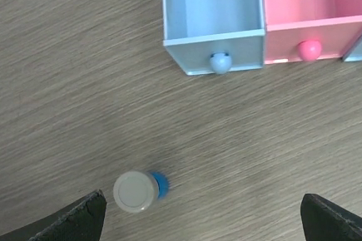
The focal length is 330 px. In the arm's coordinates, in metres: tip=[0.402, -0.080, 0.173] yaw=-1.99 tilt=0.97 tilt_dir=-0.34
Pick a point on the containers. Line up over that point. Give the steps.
Containers: at (215, 39)
Where the gripper would land: (227, 193)
Gap right in the picture: about -0.003 m
Gap up in the picture: about 0.110 m
Picture right, in the arm's axes = (cos(yaw), sin(yaw)) = (cos(-1.99), sin(-1.99)) = (-0.407, -0.913)
Picture up, in the arm's axes = (-sin(yaw), cos(yaw)) = (0.913, -0.407)
Move = gap right * picture right + gap up * picture up = -0.003 * (-0.407, -0.913) + 0.110 * (0.913, -0.407) = (0.102, -0.042) m
New position = tip + move = (0.402, -0.080) + (0.102, -0.042) = (0.504, -0.122) m
Length of the move = sqrt(0.102^2 + (-0.042)^2) = 0.110 m
Lined up to begin with (within 0.02 m)? 0.110 >= 0.02, so no
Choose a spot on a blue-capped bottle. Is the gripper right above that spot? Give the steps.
Blue-capped bottle: at (140, 190)
Where the gripper would land: (227, 193)
Gap right in the picture: about -0.062 m
Gap up in the picture: about 0.003 m
Picture right, in the arm's axes = (cos(yaw), sin(yaw)) = (cos(-1.99), sin(-1.99)) = (-0.407, -0.913)
Picture up, in the arm's axes = (-sin(yaw), cos(yaw)) = (0.913, -0.407)
Move = gap right * picture right + gap up * picture up = -0.062 * (-0.407, -0.913) + 0.003 * (0.913, -0.407) = (0.028, 0.055) m
New position = tip + move = (0.402, -0.080) + (0.028, 0.055) = (0.430, -0.025) m
Length of the move = sqrt(0.028^2 + 0.055^2) = 0.062 m
Lined up (within 0.02 m)? 0.062 >= 0.02, so no
